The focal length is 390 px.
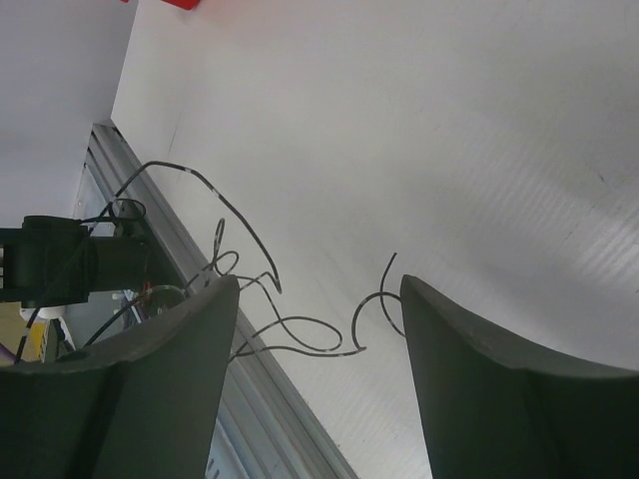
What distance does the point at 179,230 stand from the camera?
42.7 centimetres

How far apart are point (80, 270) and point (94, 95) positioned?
368 millimetres

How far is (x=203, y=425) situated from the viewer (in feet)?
0.356

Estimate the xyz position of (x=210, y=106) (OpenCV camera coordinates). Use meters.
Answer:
(-0.111, -0.139, 0.388)

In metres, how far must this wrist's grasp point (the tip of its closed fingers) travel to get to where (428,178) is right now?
0.112

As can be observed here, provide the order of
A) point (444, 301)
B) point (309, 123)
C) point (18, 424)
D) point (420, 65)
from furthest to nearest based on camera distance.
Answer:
1. point (309, 123)
2. point (420, 65)
3. point (444, 301)
4. point (18, 424)

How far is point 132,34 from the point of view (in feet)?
1.748

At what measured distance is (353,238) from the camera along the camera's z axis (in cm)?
26.0

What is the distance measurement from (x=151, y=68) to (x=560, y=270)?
508 mm

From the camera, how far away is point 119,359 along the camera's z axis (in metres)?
0.073

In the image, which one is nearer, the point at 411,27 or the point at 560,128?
the point at 560,128

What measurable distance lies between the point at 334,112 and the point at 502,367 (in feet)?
0.772

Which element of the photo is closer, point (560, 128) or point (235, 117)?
point (560, 128)

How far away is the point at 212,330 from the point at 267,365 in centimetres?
22.0

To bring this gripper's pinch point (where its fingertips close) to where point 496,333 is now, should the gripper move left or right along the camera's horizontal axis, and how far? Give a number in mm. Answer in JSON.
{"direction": "right", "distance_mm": 43}

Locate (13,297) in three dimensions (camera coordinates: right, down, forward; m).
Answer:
(-0.274, 0.048, 0.344)

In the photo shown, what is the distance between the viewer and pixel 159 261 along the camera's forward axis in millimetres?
441

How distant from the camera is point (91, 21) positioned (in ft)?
1.821

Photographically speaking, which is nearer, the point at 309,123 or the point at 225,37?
the point at 309,123

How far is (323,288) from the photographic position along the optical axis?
10.95 inches

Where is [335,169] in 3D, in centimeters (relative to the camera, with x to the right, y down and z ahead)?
(1.1, -5.3, 27.1)

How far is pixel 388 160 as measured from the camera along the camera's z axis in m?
0.241

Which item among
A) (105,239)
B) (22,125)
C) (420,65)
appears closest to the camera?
(420,65)

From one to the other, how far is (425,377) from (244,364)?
257mm

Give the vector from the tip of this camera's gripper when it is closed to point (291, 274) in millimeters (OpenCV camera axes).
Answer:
(-22, 6, 152)

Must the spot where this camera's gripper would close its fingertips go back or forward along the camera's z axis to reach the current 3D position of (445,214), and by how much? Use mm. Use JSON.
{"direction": "forward", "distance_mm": 66}

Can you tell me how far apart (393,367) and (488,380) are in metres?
0.172
